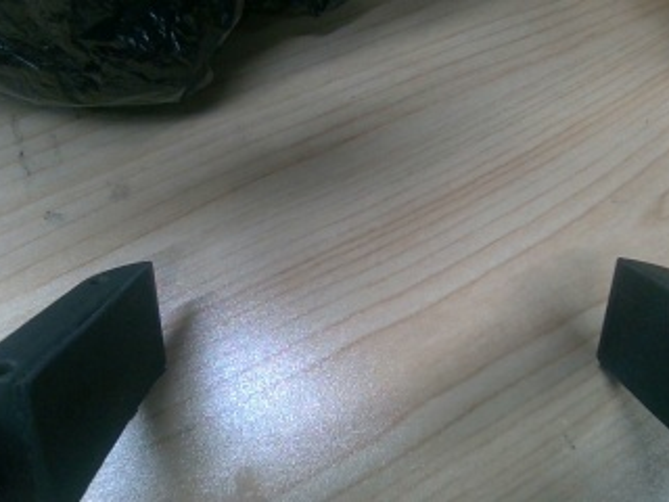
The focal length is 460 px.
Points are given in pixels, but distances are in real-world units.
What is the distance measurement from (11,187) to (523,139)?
0.452 feet

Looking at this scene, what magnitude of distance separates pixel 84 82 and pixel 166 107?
2.5cm

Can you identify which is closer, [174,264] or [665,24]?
[174,264]

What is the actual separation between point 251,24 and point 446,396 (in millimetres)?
125

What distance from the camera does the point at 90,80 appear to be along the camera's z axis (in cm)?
10.6

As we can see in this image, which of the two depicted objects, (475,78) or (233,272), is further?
(475,78)

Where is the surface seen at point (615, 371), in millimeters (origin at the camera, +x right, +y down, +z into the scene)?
(57, 25, 92)

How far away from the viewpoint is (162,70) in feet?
0.351

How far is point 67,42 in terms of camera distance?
0.099 metres

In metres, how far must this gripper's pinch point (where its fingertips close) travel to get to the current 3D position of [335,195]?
0.024

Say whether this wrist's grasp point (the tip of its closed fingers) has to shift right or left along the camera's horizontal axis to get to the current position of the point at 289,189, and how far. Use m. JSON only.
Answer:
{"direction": "left", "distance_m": 0.021}

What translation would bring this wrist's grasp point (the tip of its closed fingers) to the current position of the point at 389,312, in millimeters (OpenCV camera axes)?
(3, 7, -9)

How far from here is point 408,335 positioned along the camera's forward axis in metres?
0.102

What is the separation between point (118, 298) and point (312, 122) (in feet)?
0.248

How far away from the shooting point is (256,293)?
0.347 feet

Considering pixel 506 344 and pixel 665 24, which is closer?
pixel 506 344

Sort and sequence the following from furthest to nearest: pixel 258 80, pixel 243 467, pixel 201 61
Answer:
1. pixel 258 80
2. pixel 201 61
3. pixel 243 467

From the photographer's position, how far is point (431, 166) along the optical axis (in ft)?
0.399

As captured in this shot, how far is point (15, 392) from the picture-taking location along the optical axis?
0.172 feet

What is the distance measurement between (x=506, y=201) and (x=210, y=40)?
0.084 metres

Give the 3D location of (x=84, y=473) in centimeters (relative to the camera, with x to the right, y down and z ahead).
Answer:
(-3.5, 3.2, 6.4)

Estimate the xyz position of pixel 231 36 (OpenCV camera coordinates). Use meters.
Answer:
(-0.032, -0.067, 0.142)

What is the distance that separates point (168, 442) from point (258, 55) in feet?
0.360

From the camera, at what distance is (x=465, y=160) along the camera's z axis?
0.403ft

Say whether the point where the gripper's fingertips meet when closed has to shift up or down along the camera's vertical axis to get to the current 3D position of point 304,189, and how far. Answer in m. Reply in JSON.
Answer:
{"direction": "up", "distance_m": 0.024}

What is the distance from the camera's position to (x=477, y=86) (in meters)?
0.134

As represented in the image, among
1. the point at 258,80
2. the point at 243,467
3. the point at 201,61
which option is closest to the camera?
the point at 243,467
